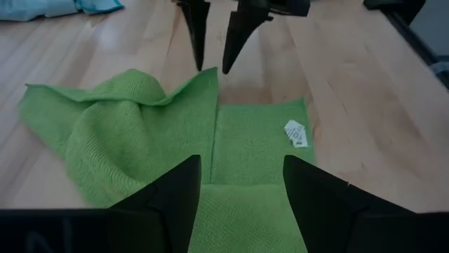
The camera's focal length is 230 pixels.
Prompt: Dragging the white tag at (295, 129) to the left in the image: away from the centre or toward the centre?
[1] toward the centre
[2] away from the centre
Response: 1

Prompt: Would the horizontal pixel coordinate of the centre be larger than that of the white tag at (295, 129)?
[1] yes
[2] no
Response: 2

